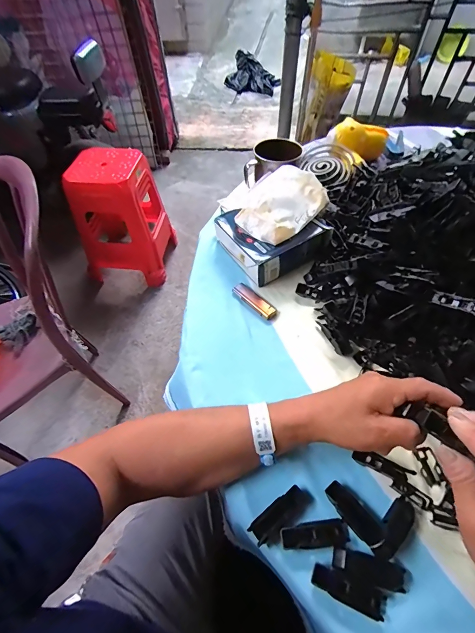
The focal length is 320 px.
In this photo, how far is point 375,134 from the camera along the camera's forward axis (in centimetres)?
72.1

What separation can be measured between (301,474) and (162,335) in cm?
125.7

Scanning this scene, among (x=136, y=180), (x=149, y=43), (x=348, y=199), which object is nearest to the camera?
(x=348, y=199)

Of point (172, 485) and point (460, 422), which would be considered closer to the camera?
point (460, 422)

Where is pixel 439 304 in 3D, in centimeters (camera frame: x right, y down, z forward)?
(27.5, -1.6, 44.0)

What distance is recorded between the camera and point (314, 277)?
53.4cm

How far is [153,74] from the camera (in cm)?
221.5

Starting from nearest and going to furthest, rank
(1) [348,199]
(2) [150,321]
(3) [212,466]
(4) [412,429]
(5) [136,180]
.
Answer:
(4) [412,429] → (3) [212,466] → (1) [348,199] → (5) [136,180] → (2) [150,321]

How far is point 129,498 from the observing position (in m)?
0.354

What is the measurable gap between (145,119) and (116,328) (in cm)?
169.4

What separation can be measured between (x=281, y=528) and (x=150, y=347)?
1240 millimetres

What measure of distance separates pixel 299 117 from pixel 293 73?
359 millimetres

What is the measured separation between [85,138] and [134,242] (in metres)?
0.778

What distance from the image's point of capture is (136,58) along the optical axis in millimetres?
2068

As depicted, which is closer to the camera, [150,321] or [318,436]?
[318,436]

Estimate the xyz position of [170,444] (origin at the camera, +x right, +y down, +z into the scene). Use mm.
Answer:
(-72, 138, 346)

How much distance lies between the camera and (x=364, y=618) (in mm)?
298

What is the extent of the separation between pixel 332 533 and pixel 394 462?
105mm

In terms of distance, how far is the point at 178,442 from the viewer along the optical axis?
345mm

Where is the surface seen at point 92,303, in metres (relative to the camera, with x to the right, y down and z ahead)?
(-0.740, -0.065, 1.638)

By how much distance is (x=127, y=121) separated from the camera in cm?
227.0

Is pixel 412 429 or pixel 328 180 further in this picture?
pixel 328 180

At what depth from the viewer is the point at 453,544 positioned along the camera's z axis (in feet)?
1.059
